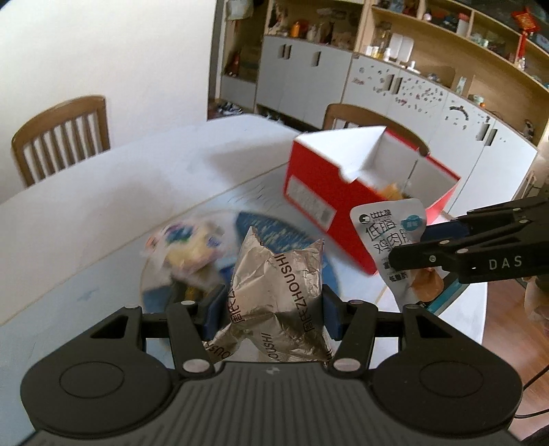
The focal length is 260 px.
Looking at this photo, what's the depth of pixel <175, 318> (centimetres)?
8.6 centimetres
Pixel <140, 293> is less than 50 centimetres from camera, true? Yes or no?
yes
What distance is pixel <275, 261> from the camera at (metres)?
0.130 metres
